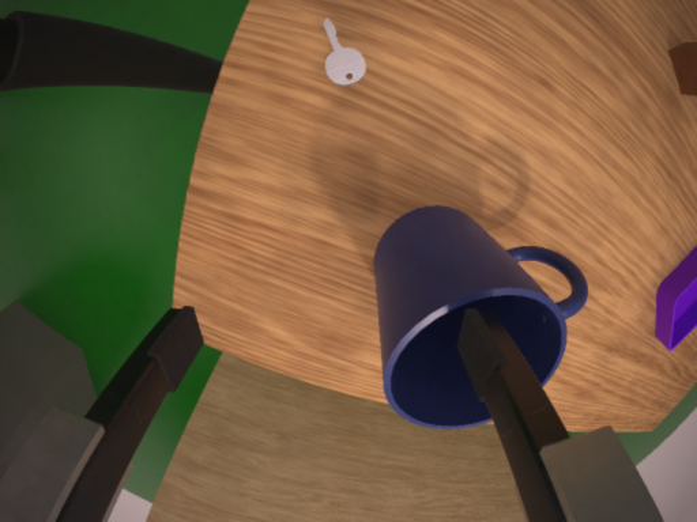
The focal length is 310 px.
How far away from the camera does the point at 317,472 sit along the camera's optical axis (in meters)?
0.49

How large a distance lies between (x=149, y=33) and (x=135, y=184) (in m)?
0.49

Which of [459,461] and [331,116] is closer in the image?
[331,116]

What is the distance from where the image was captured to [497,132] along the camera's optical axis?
17.3 cm

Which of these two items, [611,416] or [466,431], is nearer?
[611,416]

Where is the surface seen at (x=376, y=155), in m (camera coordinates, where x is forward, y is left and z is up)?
(0.185, -0.018, 0.067)

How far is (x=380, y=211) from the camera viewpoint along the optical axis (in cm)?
20.1

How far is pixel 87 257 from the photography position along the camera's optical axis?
92.9 centimetres

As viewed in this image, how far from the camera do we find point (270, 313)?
0.24 metres

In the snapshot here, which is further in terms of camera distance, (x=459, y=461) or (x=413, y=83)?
(x=459, y=461)

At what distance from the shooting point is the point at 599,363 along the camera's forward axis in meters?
0.26

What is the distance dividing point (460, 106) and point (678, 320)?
0.42m

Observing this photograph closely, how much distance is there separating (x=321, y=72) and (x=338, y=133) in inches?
1.62

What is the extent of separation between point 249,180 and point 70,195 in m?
1.20

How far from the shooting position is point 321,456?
0.53 meters

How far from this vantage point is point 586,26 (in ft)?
0.42

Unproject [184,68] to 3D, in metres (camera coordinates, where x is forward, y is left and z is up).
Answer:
(0.427, 0.300, 0.352)

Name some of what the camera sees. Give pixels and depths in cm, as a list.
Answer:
- key [342, 60]: 15.6 cm
- mug [447, 277]: 11.6 cm
